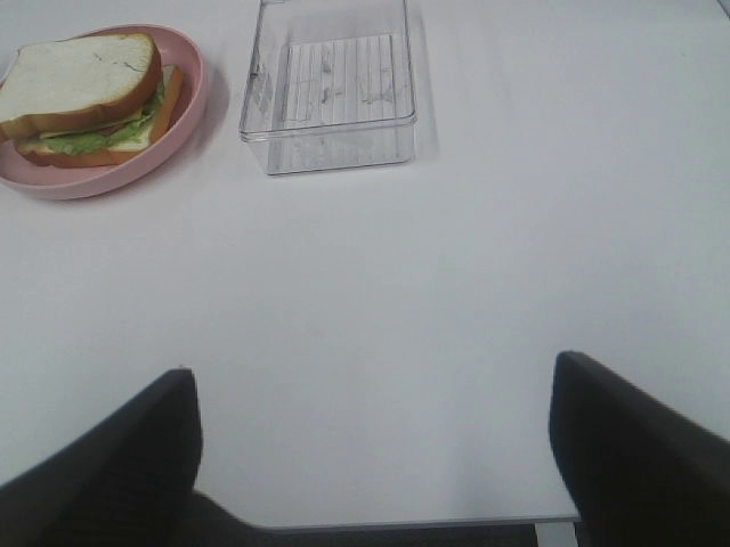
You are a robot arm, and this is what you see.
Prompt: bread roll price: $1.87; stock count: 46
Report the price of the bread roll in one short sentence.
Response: The bread roll costs $1.87.

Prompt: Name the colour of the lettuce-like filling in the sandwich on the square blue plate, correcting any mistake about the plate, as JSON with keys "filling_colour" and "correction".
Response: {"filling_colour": "green", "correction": "The plate is round and pink, not square and blue."}

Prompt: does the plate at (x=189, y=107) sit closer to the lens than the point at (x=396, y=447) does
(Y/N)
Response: N

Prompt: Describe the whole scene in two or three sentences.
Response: A white tabletop holds a sandwich with a green leafy filling on a pink plate at the upper left, and an empty clear container beside it. Two dark gripper fingers reach in from the bottom corners. The rest of the table is mostly bare.

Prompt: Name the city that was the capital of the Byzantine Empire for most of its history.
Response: Constantinople

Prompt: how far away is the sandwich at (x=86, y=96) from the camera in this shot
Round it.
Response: approx. 46 cm

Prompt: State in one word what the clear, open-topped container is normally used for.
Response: Storage

